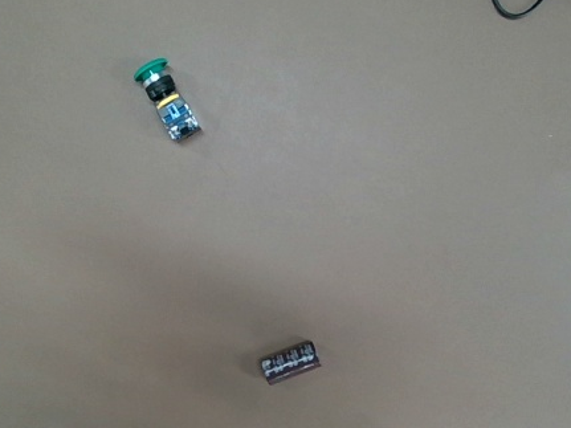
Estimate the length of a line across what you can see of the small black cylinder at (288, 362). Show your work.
True size ≈ 6.2 cm
Edge pixels: (263, 372), (316, 351)
Size in the image = √((316 - 263)² + (372 - 351)²) = 57 px
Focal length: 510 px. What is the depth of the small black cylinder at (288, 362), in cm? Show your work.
Distance = focal length × true size / size in the image = 510 × 6.2 / 57 = 55.5 cm
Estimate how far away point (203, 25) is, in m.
0.526
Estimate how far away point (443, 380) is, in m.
0.580
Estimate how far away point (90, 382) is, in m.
0.586
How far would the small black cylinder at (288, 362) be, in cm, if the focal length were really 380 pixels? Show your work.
Distance = focal length × true size / size in the image = 380 × 6.2 / 57 = 41.3 cm
